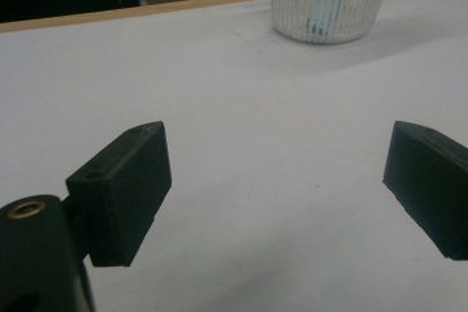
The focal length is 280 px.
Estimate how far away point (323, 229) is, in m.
0.151
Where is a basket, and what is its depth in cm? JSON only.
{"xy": [326, 20], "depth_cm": 29.1}
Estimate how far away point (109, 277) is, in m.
0.127
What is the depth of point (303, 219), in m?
0.155
